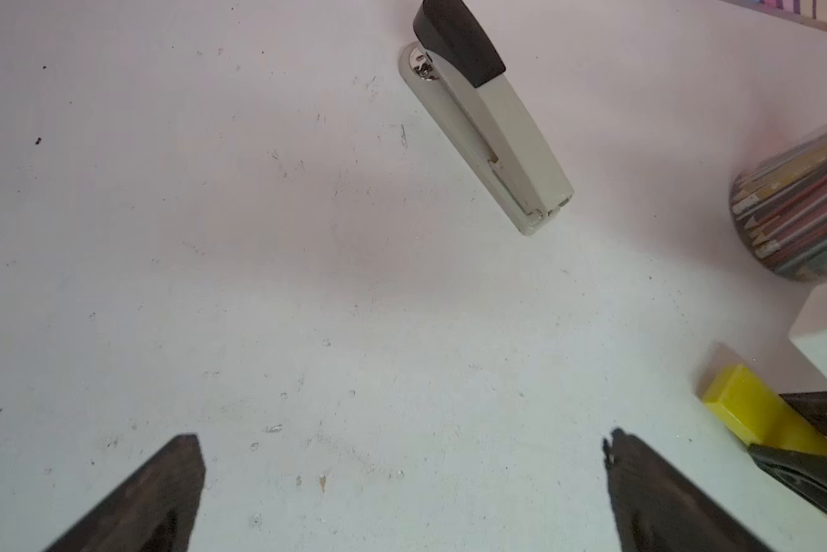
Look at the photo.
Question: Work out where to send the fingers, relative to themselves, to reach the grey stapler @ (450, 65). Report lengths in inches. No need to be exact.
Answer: 1 inch right; 2 inches up; 8 inches forward

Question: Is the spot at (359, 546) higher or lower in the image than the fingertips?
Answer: lower

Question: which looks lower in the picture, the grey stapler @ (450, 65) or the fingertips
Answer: the fingertips

